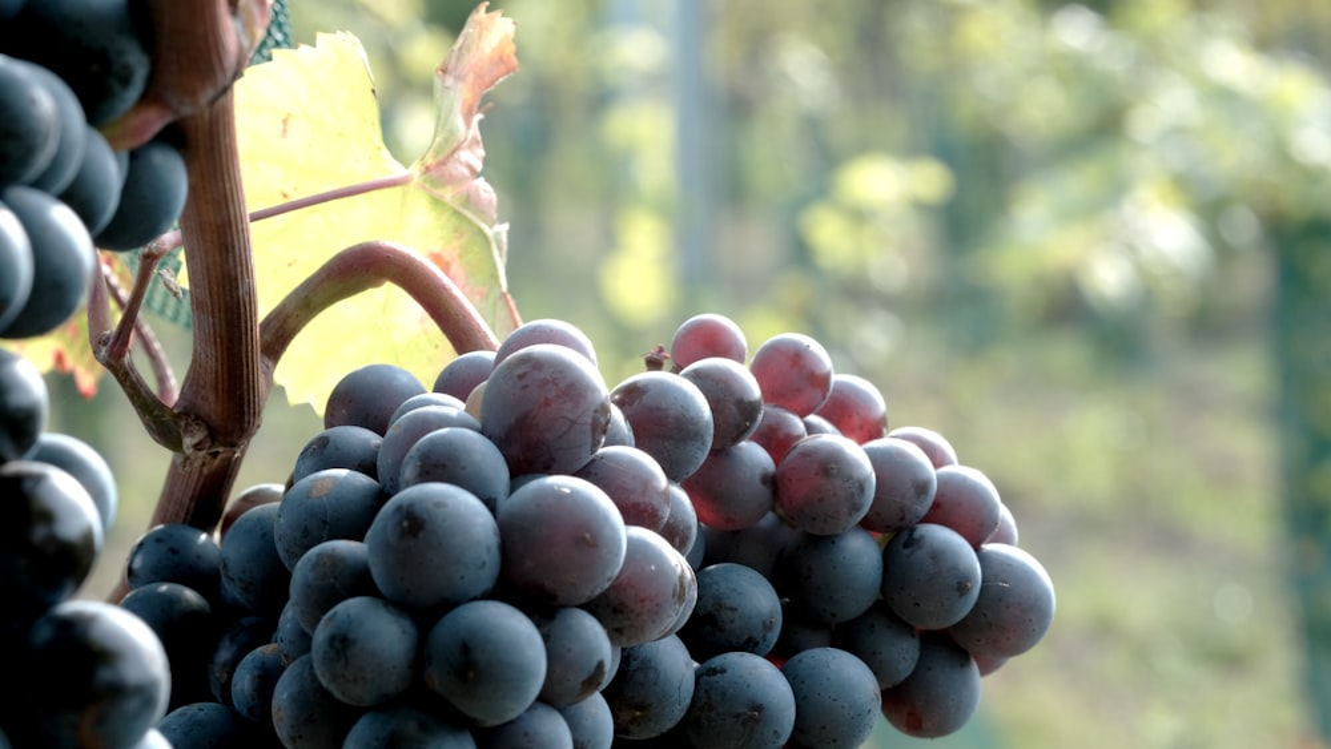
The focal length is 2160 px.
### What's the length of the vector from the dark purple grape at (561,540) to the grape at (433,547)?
about 1.5 cm

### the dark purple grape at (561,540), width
about 1.5 cm

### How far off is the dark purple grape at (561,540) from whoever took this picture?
about 24.8 cm

